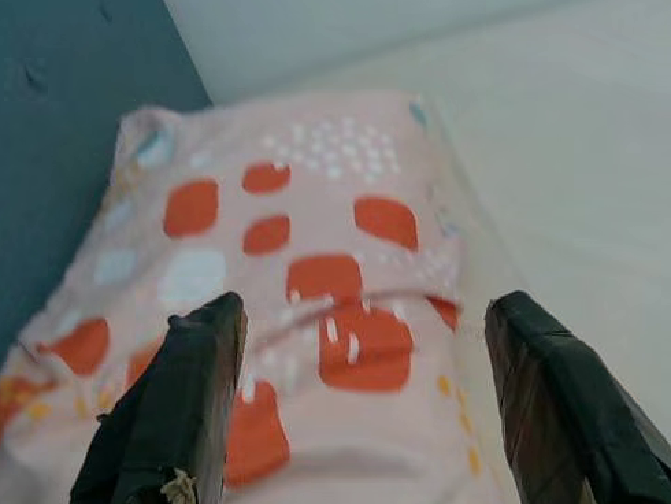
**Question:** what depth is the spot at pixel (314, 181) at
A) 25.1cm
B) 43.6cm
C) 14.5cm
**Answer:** B

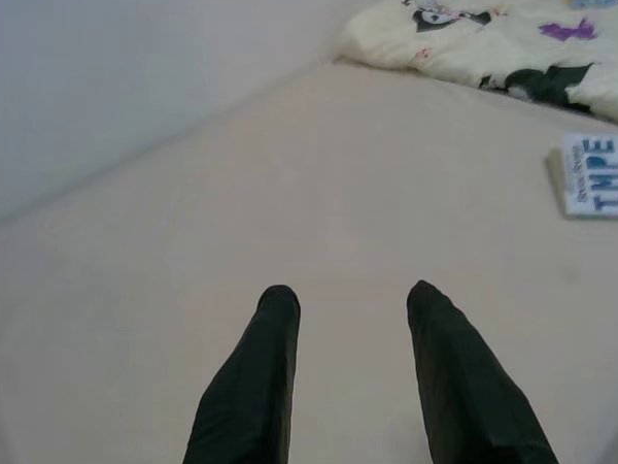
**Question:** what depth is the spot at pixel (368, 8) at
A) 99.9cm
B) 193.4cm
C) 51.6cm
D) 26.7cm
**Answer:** A

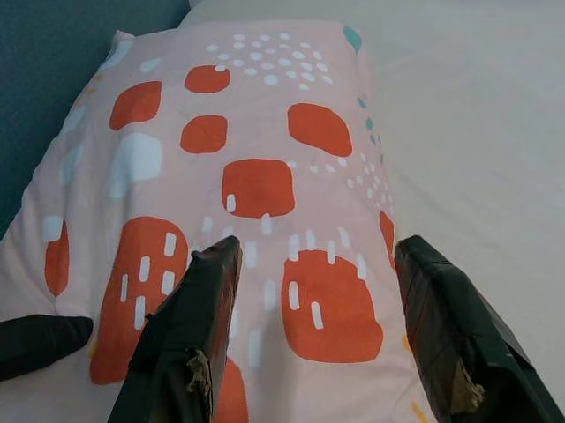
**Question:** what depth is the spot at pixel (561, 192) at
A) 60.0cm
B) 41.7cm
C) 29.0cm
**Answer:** B

